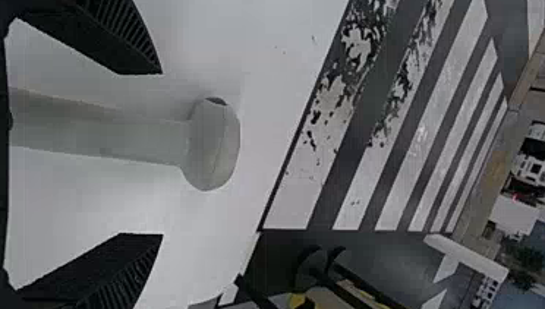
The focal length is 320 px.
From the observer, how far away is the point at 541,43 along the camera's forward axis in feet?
16.428

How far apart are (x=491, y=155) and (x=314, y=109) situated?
17.261 ft

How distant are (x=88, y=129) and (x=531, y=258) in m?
14.294

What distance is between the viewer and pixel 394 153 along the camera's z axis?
2.509 meters

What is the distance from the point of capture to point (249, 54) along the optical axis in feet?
0.971

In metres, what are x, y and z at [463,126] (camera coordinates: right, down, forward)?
(2.221, -0.324, 3.657)

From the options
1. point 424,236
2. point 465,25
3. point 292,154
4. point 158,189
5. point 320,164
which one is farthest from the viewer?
point 424,236

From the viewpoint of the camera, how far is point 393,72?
2.068 m

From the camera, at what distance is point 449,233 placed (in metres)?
5.126

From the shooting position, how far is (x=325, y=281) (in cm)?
199.4

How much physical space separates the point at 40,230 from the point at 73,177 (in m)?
0.042

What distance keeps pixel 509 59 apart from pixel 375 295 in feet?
12.476

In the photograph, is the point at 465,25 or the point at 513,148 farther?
the point at 513,148

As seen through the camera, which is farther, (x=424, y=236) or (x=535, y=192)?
(x=535, y=192)

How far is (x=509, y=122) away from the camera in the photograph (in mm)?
5363

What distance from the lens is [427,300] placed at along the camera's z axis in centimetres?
574.3

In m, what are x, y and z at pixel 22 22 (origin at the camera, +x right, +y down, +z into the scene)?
(-0.142, -0.075, 0.180)

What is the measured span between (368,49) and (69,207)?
1808 mm

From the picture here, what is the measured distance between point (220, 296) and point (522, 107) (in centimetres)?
591.8

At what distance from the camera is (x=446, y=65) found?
265.7 centimetres

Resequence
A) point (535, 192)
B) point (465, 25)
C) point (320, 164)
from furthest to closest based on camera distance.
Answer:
1. point (535, 192)
2. point (465, 25)
3. point (320, 164)

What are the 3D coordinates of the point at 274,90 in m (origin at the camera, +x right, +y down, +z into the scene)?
(0.002, -0.067, 0.332)

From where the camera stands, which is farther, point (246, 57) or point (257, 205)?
point (257, 205)
